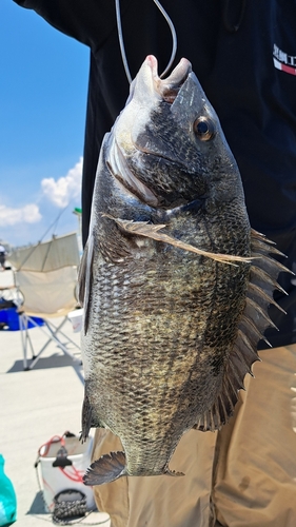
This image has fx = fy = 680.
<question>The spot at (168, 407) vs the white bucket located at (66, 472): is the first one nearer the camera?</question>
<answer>yes</answer>
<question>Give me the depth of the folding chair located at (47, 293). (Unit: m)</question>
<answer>4.094 m, roughly.</answer>
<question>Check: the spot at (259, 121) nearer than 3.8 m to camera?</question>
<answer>yes</answer>
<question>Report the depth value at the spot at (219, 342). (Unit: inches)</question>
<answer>About 50.8 in from the camera.</answer>
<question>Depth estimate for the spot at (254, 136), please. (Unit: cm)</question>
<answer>Looks like 152.0 cm.</answer>
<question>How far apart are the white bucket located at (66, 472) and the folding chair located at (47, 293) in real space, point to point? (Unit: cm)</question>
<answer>Around 198.4 cm, point to point.</answer>
